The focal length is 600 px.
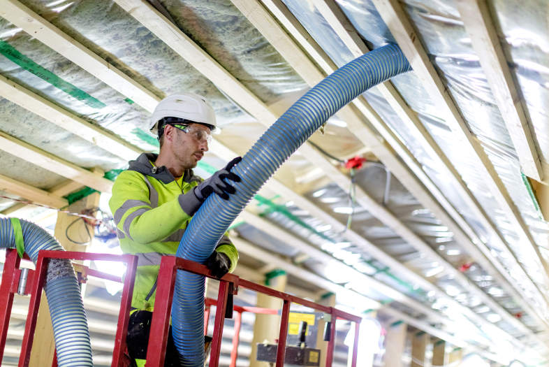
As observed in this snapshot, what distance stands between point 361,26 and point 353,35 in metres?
0.06

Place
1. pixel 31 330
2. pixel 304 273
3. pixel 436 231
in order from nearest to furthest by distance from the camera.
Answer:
pixel 31 330 < pixel 436 231 < pixel 304 273

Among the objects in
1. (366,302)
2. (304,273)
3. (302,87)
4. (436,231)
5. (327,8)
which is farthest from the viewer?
(366,302)

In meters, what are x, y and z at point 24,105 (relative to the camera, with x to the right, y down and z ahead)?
(-1.52, -0.48, 3.68)

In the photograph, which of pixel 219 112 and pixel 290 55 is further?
pixel 219 112

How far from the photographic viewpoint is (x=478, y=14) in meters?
2.01

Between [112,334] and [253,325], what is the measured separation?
1.94 m

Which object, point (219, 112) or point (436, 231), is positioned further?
point (436, 231)

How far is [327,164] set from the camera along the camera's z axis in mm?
4602

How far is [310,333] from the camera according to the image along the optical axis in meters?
5.12

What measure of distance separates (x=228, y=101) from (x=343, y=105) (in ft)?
5.64

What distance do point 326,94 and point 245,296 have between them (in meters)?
5.14

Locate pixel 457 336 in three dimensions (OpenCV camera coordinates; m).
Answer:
(3.33, 2.78, 10.98)

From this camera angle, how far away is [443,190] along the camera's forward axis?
4574mm

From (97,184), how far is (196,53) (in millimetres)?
1920

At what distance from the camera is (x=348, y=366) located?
5891mm

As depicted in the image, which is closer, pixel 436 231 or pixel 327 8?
pixel 327 8

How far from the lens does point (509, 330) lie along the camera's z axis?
34.5 ft

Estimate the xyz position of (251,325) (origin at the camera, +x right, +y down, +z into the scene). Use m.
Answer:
(-0.28, 1.71, 7.30)

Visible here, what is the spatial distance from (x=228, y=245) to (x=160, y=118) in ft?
1.90

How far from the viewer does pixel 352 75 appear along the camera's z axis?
7.86 feet

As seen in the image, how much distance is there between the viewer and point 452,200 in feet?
15.5

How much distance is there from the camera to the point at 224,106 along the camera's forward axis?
404 centimetres
